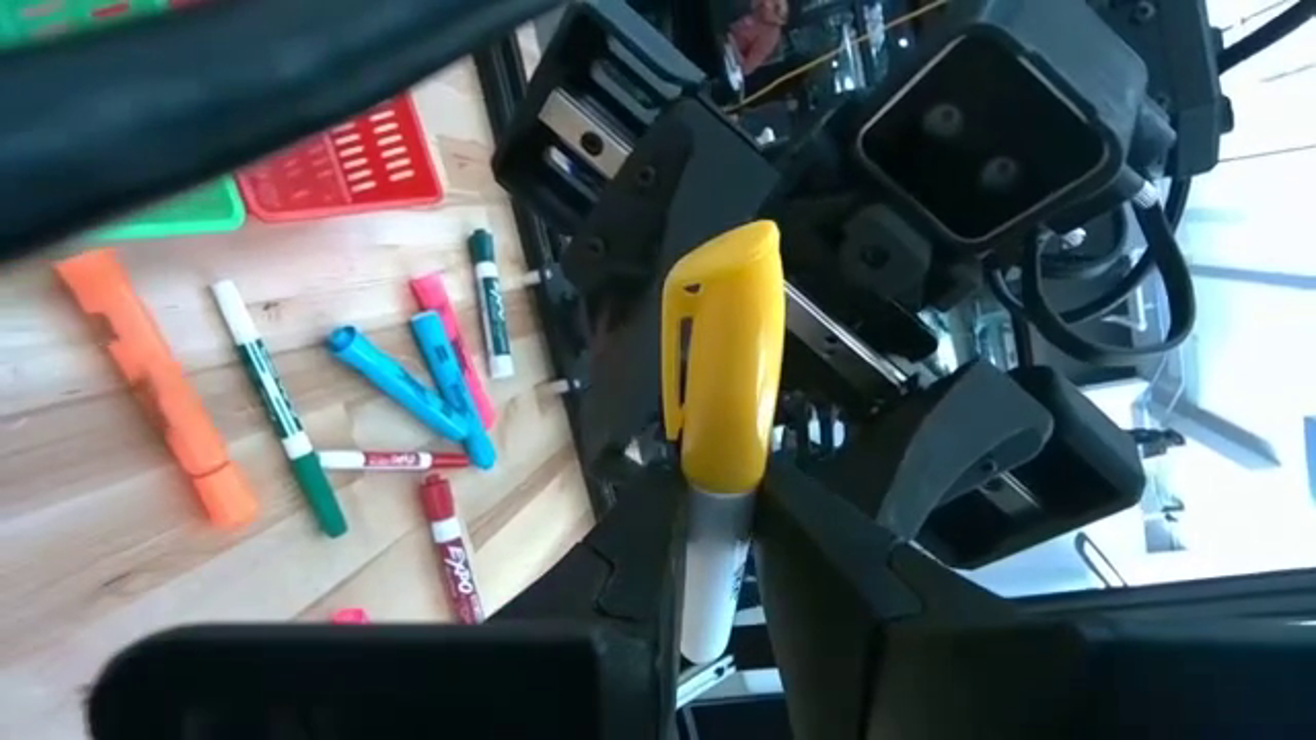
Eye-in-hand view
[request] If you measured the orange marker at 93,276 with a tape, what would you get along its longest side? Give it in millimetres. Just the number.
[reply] 125
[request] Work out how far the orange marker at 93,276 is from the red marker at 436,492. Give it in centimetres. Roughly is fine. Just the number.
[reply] 21
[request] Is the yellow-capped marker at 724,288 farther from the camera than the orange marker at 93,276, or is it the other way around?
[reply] orange marker
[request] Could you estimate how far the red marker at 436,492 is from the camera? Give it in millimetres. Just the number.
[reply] 417
